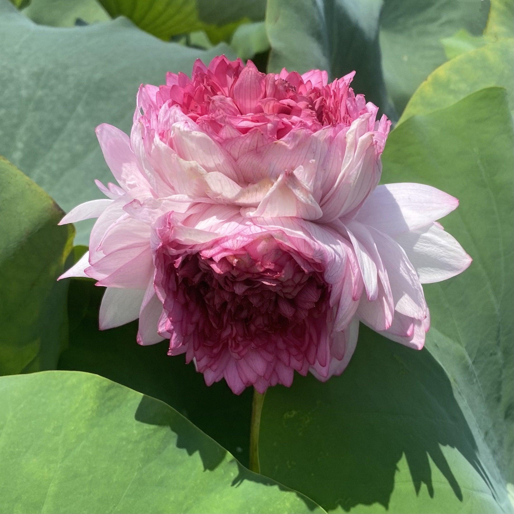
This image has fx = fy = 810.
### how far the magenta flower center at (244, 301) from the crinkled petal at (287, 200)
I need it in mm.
approximately 56 mm

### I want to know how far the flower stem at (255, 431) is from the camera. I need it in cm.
approximately 43.6 cm

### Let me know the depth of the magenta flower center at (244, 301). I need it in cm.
approximately 37.8 cm

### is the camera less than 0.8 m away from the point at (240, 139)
yes

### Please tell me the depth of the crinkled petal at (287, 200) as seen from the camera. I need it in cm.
approximately 35.3 cm

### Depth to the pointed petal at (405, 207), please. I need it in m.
approximately 0.392 m

